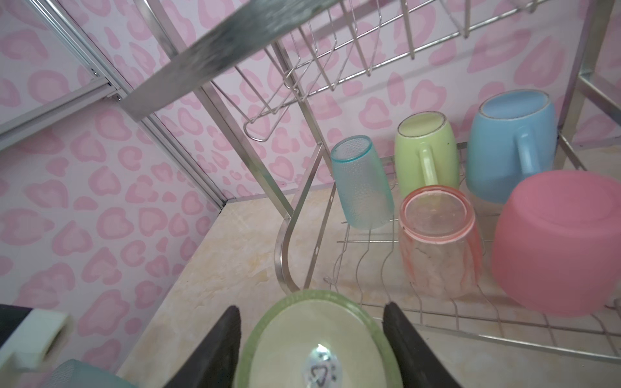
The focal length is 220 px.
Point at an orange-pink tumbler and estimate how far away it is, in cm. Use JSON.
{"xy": [437, 242], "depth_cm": 19.0}
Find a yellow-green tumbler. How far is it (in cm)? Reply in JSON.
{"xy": [312, 343], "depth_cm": 8.1}
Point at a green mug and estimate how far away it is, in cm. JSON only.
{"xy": [424, 154], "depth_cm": 26.1}
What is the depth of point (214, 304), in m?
0.436
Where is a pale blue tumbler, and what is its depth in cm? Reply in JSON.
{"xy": [363, 183], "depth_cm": 28.5}
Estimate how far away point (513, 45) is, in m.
0.302
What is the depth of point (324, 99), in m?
0.431
